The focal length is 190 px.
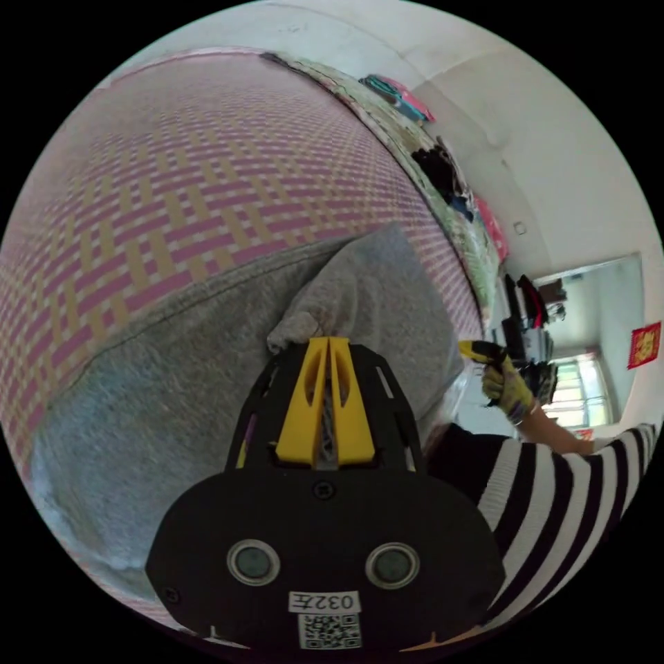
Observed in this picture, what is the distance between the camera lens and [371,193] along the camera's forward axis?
0.355 meters

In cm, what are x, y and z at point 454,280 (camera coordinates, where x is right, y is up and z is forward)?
(37.1, 18.0, 51.6)

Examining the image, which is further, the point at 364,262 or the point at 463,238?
the point at 463,238

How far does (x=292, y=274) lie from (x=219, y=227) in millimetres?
108

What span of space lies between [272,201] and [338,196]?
0.135 metres

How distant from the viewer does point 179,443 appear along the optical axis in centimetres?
11.7

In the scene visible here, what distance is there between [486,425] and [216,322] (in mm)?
3032

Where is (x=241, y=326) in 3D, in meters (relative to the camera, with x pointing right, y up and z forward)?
(-0.084, 0.011, 0.166)

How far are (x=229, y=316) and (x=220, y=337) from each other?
20 mm

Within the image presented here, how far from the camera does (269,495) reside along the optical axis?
0.043m

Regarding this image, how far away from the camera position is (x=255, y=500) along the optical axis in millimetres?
41

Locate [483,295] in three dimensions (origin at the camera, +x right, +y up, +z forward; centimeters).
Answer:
(56.6, 16.2, 59.2)

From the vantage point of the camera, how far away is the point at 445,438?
383mm

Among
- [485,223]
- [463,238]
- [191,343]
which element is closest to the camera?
[191,343]

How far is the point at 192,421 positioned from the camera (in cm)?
12.9

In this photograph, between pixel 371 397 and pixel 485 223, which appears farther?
pixel 485 223

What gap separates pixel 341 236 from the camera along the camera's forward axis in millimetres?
276

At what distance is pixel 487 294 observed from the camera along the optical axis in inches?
23.76

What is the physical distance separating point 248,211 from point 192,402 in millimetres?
227

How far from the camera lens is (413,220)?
0.437m

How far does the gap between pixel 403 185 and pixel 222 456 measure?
0.754 metres

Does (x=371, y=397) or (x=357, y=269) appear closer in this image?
(x=371, y=397)

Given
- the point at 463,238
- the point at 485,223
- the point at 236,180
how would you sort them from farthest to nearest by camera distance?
the point at 485,223
the point at 463,238
the point at 236,180
